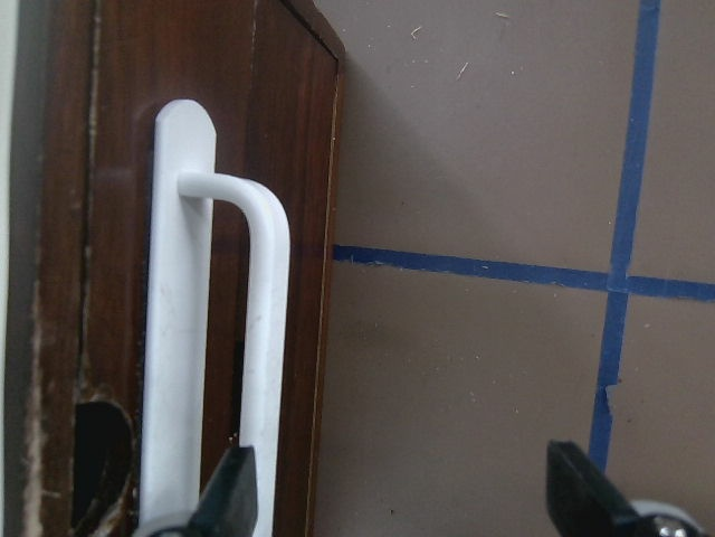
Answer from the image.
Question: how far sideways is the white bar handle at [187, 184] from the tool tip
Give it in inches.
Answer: Left: 2.4 in

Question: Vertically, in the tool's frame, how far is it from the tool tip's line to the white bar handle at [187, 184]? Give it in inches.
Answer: Up: 3.3 in

